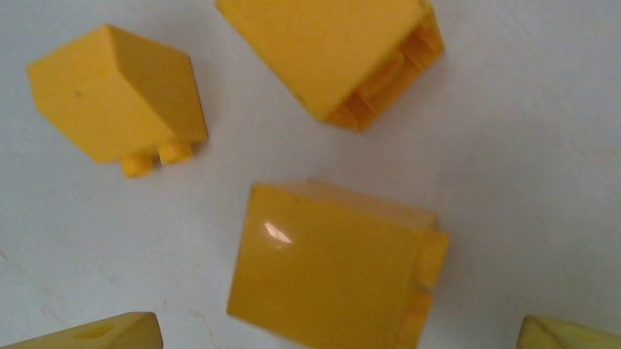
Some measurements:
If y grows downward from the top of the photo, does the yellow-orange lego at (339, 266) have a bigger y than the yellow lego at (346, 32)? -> yes
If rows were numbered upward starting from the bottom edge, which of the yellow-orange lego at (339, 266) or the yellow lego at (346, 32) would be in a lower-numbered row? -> the yellow-orange lego
